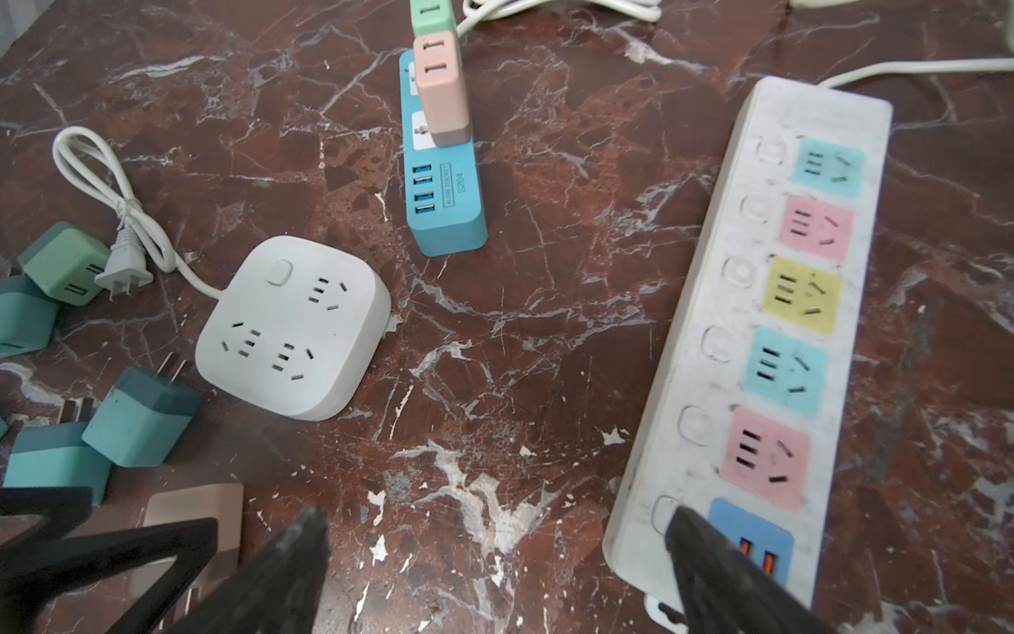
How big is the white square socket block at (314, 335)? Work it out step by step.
Actual size ≈ 10.4 cm
Edges: (223, 292), (369, 361)
Size in pixels = sqrt((369 - 223)^2 + (361 - 292)^2) = 161 px
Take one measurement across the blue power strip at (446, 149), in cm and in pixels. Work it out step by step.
Actual size ≈ 4.9 cm
Edges: (403, 156), (473, 145)
Size in pixels = sqrt((473 - 403)^2 + (156 - 145)^2) = 71 px
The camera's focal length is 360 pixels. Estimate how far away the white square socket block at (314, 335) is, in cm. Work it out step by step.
Distance from the camera = focal length * actual size / size in pixels = 360 * 10.4 / 161 = 23.3 cm
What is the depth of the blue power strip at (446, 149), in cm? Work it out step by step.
Distance from the camera = focal length * actual size / size in pixels = 360 * 4.9 / 71 = 24.8 cm
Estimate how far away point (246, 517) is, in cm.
21.1
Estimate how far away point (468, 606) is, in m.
0.185
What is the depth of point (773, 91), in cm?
23.5
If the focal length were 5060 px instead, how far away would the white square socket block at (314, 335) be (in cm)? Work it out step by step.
Distance from the camera = focal length * actual size / size in pixels = 5060 * 10.4 / 161 = 326.9 cm
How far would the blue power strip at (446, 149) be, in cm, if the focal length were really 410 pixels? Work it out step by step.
Distance from the camera = focal length * actual size / size in pixels = 410 * 4.9 / 71 = 28.3 cm
